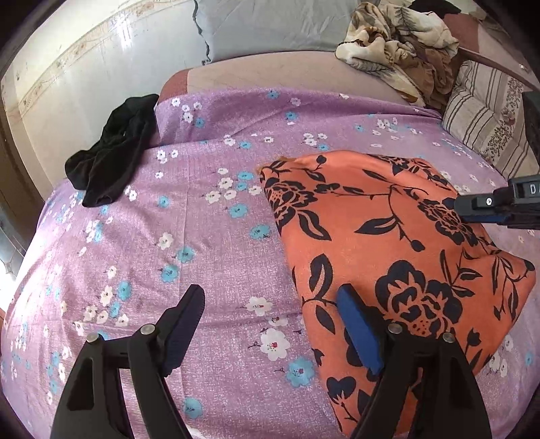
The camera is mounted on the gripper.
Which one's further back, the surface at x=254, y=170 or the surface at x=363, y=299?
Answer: The surface at x=254, y=170.
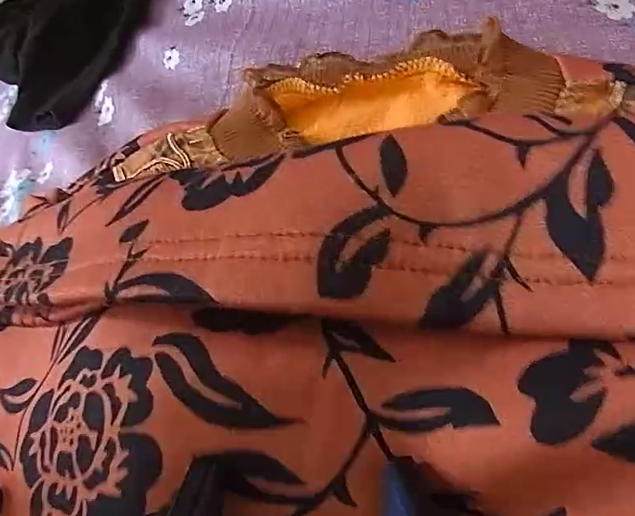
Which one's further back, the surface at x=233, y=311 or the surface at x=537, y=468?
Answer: The surface at x=233, y=311.
